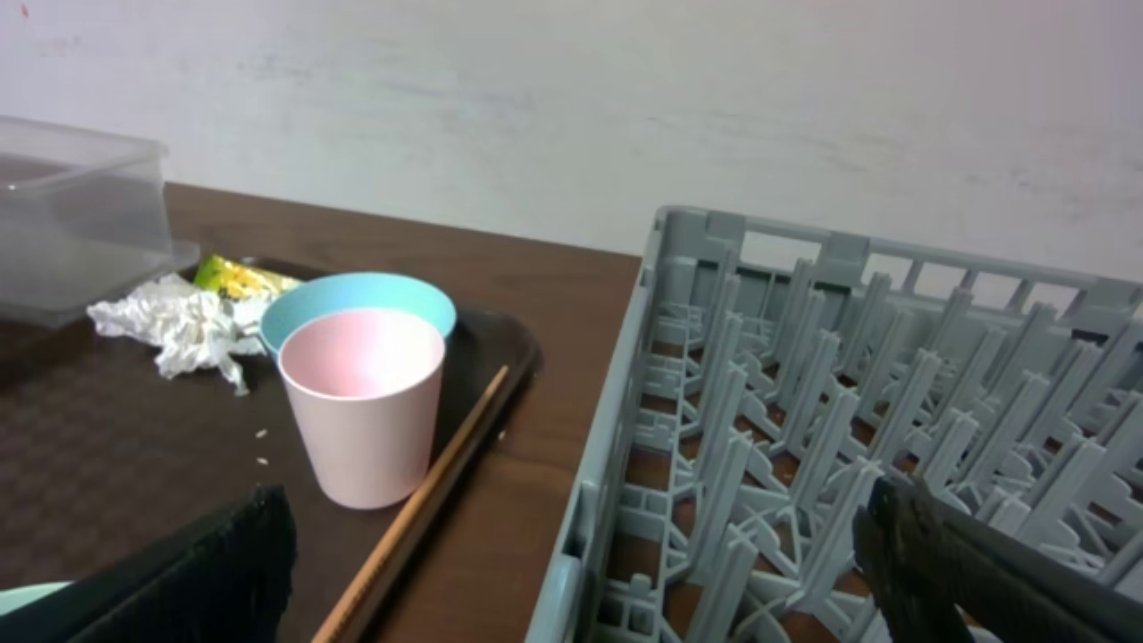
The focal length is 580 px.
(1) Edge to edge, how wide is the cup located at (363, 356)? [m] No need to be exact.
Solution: 0.06 meters, roughly.
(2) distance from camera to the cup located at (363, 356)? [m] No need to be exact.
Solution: About 0.30 meters from the camera.
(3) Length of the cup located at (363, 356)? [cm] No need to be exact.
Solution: Roughly 10 centimeters.
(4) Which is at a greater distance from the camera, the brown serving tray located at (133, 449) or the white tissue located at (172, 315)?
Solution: The white tissue sits farther back.
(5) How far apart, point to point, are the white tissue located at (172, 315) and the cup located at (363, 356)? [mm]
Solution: The distance is about 166 millimeters.
